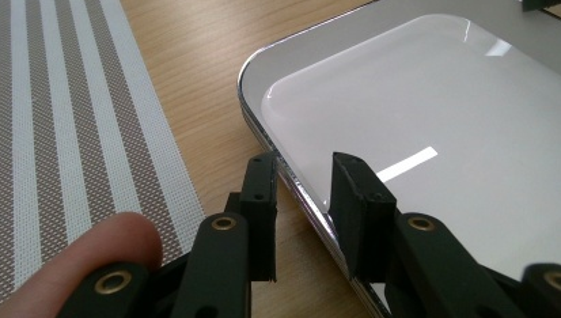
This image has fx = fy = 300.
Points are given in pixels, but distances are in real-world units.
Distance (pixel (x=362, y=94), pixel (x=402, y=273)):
11 centimetres.
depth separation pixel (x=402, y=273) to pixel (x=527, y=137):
8 centimetres.
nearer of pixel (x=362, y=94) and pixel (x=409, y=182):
Pixel (x=409, y=182).
